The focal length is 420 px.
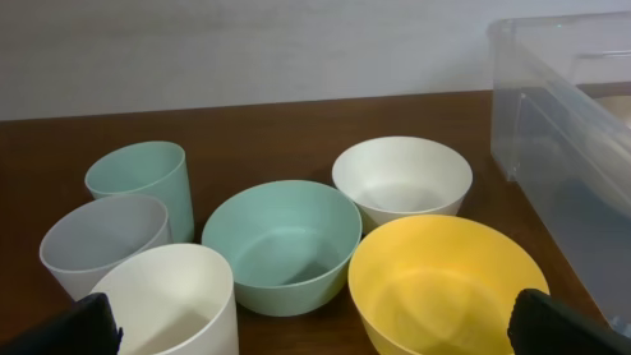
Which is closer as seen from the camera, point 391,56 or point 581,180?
point 581,180

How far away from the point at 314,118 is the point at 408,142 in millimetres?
193

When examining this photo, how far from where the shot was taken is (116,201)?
11.58 inches

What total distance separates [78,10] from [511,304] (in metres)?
0.62

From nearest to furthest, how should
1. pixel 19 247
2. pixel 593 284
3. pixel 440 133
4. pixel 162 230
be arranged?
1. pixel 162 230
2. pixel 593 284
3. pixel 19 247
4. pixel 440 133

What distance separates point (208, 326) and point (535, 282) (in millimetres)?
194

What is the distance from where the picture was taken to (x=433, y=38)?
56.8 centimetres

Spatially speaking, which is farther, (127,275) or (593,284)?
(593,284)

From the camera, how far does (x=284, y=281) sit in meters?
0.33

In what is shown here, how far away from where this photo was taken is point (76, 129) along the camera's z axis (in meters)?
0.61

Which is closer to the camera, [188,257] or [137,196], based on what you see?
[188,257]

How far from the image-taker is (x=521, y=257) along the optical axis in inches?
10.60

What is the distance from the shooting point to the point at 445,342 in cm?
27.1

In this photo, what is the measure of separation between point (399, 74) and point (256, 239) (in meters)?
0.35

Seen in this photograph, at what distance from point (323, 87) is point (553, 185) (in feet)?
1.20

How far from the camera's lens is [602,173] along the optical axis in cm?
24.7

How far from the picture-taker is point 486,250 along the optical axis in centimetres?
29.3

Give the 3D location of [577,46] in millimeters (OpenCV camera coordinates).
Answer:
(260, -130, 402)

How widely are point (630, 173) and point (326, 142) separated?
0.33 m

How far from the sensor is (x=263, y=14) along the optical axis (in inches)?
21.95

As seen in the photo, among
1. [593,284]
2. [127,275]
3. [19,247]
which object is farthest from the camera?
[19,247]

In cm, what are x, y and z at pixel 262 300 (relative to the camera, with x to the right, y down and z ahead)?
(-3.5, 8.2, 27.8)

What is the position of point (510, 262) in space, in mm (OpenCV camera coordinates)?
(130, 57, 277)
